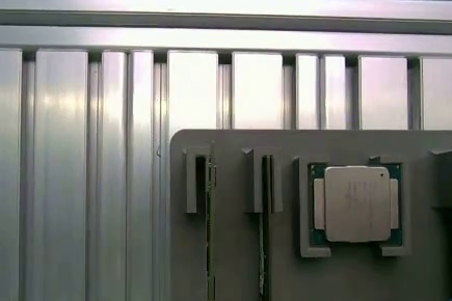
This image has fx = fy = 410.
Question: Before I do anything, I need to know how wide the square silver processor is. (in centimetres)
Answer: 4.4 centimetres.

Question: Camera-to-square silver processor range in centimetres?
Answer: 23.0 centimetres.

